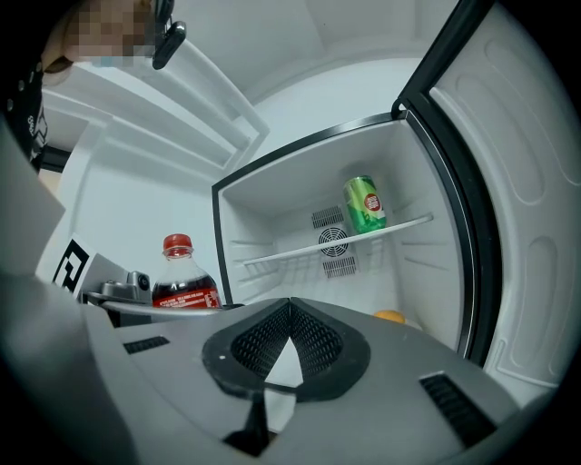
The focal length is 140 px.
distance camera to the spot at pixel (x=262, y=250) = 36.4 cm
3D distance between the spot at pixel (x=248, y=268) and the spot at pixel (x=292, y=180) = 21.3 cm
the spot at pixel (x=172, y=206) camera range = 65.6 cm
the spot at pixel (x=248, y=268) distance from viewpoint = 28.8 cm
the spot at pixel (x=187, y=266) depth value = 10.2 cm
